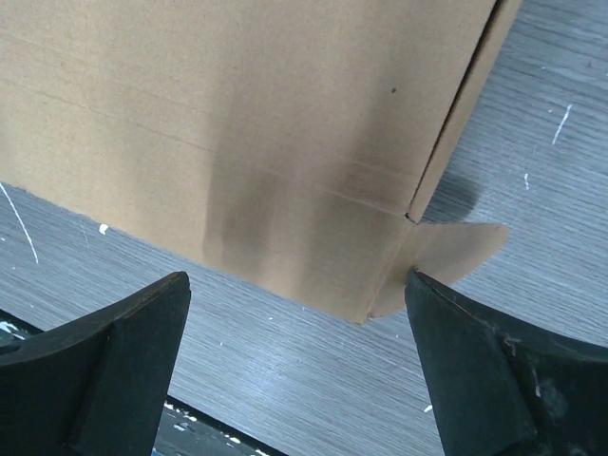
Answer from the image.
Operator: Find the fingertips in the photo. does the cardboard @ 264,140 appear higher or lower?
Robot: higher
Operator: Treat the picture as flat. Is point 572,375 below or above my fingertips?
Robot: below
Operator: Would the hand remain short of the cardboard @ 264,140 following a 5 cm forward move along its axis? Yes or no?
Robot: no
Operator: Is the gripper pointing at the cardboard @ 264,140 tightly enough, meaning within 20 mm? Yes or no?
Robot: no
